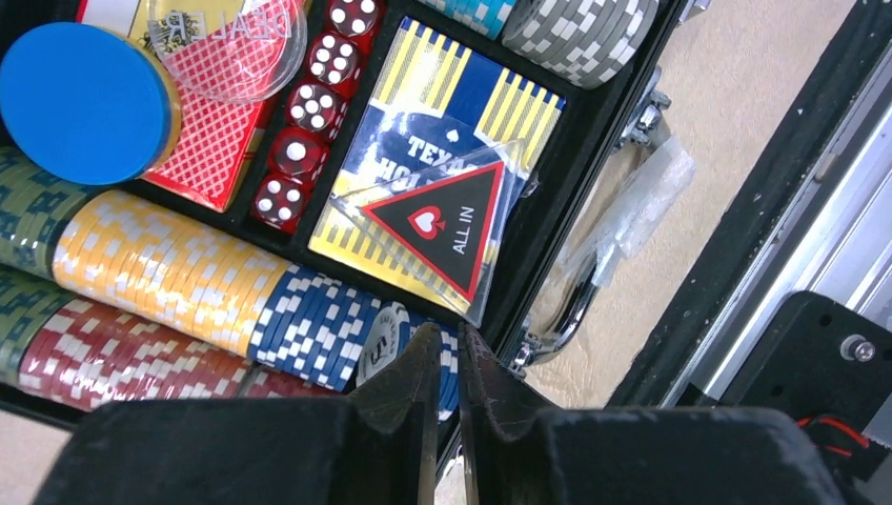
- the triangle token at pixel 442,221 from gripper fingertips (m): 0.043
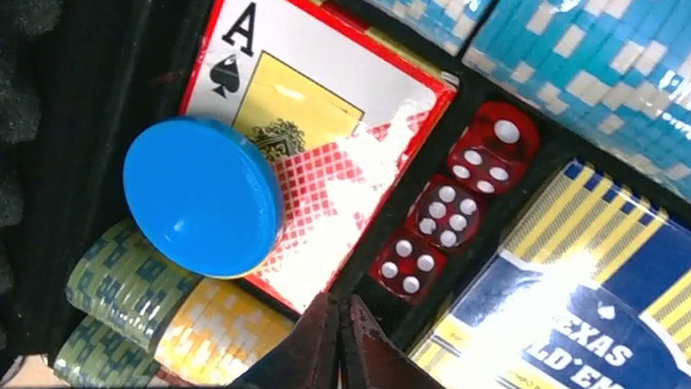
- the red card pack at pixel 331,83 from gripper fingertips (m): 0.058
